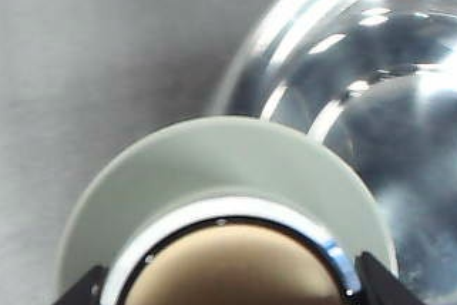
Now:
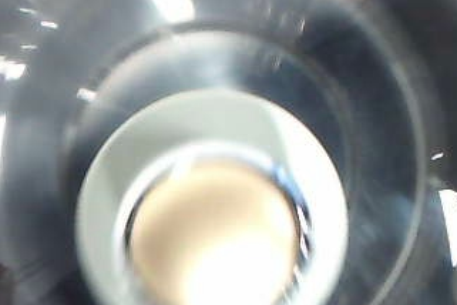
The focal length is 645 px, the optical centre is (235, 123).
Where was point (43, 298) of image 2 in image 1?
hidden
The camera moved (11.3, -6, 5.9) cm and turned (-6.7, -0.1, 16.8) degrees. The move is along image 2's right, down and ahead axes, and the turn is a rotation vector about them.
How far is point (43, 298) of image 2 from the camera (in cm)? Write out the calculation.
Same point in image 1: hidden, so can't triangulate
Estimated depth ≈ 27.9 cm
